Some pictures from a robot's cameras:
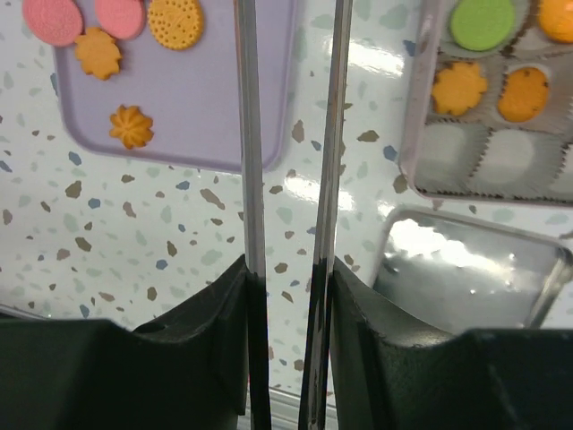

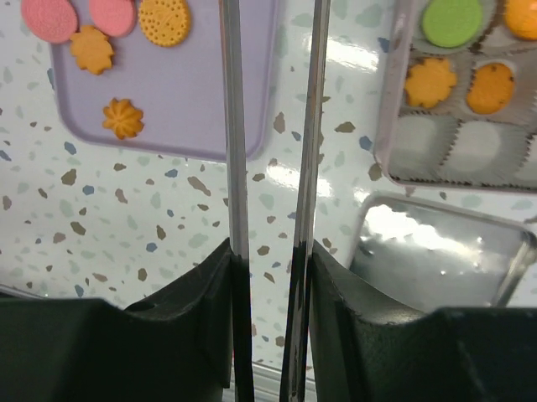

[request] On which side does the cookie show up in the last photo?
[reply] left
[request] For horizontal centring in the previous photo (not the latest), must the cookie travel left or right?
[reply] right
